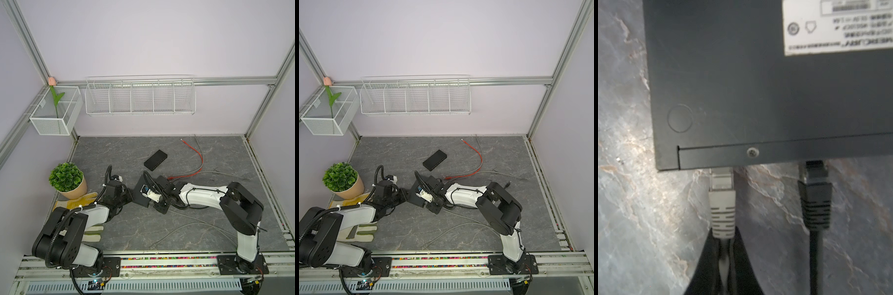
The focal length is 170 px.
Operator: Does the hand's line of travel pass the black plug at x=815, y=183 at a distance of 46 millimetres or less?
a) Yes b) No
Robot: b)
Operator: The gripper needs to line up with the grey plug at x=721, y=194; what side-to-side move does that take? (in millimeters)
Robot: 1 millimetre right
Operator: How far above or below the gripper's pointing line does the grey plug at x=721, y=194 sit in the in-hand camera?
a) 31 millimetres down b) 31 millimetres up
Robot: b)
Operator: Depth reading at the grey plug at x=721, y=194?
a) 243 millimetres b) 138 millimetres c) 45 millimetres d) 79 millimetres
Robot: d)
